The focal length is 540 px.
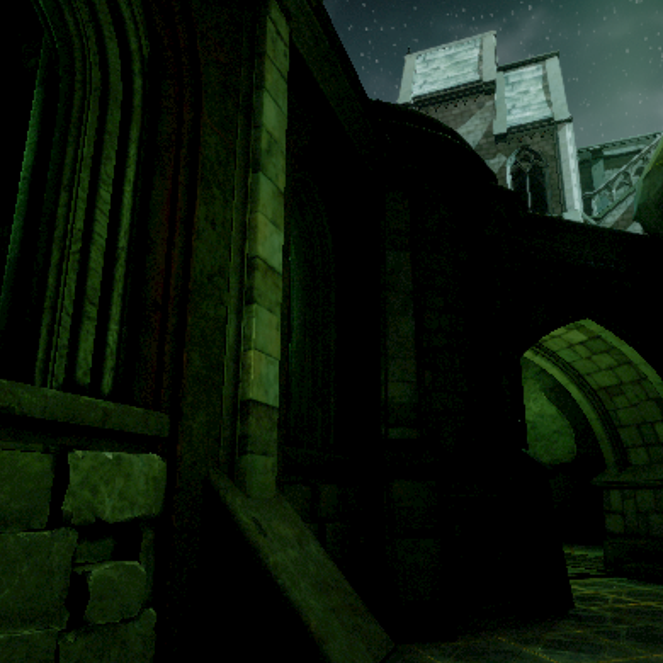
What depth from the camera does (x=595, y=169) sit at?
3018 cm

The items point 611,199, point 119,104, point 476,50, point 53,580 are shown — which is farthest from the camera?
point 476,50

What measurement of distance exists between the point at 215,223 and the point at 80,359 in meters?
1.53

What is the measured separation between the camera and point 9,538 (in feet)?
8.73

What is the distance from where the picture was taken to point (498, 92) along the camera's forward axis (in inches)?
1250

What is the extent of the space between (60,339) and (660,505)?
15.1m

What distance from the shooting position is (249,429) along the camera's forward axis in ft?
14.1

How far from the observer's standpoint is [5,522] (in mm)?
2733

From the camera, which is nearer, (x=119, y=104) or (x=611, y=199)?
(x=119, y=104)

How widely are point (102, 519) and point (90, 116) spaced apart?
2.92m

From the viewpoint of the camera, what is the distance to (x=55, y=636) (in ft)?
8.97

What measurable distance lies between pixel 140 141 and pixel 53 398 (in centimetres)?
225

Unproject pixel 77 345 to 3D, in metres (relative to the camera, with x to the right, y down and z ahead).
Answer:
(-1.69, 0.11, 3.71)

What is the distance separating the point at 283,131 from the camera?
18.1 feet

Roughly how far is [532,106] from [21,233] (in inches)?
1226

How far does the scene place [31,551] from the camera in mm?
2743

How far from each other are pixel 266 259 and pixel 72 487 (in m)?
2.53

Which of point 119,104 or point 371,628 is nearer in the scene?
point 371,628

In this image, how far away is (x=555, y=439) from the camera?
16.1 metres

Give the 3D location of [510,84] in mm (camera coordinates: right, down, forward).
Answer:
(10568, -14405, 32244)

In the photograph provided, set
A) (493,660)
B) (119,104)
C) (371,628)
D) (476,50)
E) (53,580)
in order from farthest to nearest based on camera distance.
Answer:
(476,50) → (493,660) → (119,104) → (371,628) → (53,580)

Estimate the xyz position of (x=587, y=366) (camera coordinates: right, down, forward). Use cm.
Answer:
(719, 100, 1496)
